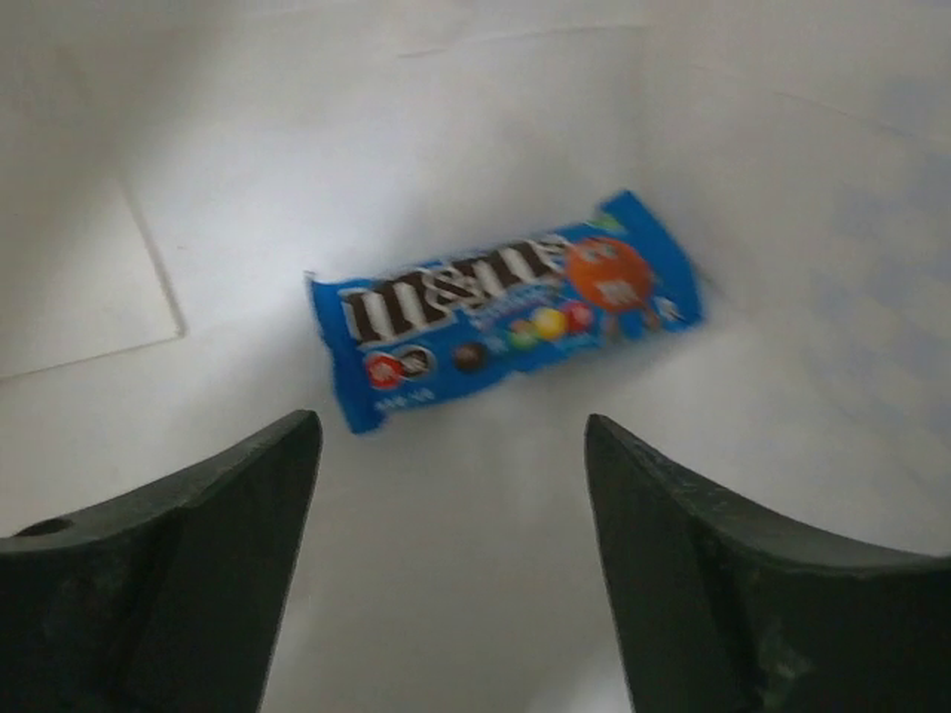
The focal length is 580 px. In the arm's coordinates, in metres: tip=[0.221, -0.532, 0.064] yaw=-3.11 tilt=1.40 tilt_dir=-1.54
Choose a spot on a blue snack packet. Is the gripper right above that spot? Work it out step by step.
Blue snack packet: at (502, 309)
Where the gripper would land: (473, 488)
Offset right in the picture ≈ 0.010 m
Offset up in the picture ≈ 0.066 m
Picture right, in the arm's axes = (cos(yaw), sin(yaw)) = (cos(-3.11), sin(-3.11)) = (-1.000, -0.032)
Picture up, in the arm's axes = (-sin(yaw), cos(yaw)) = (0.032, -1.000)
Move = offset right × picture right + offset up × picture up = 0.010 × (-1.000, -0.032) + 0.066 × (0.032, -1.000) = (-0.008, -0.066) m
Goal = tip + move = (0.221, -0.532) + (-0.008, -0.066) = (0.213, -0.598) m
Length of the move = √((-0.008)² + (-0.066)²) = 0.066 m
Lined up (within 0.02 m)? 0.066 ≥ 0.02, so no
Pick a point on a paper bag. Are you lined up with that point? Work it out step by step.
Paper bag: at (773, 164)
Where the gripper would land: (473, 488)
Offset right in the picture ≈ 0.133 m
Offset up in the picture ≈ 0.150 m
Picture right, in the arm's axes = (cos(yaw), sin(yaw)) = (cos(-3.11), sin(-3.11)) = (-1.000, -0.032)
Picture up, in the arm's axes = (-sin(yaw), cos(yaw)) = (0.032, -1.000)
Move = offset right × picture right + offset up × picture up = 0.133 × (-1.000, -0.032) + 0.150 × (0.032, -1.000) = (-0.128, -0.154) m
Goal = tip + move = (0.221, -0.532) + (-0.128, -0.154) = (0.093, -0.686) m
Length of the move = √((-0.128)² + (-0.154)²) = 0.200 m
Lined up (within 0.02 m)? 0.200 ≥ 0.02, so no
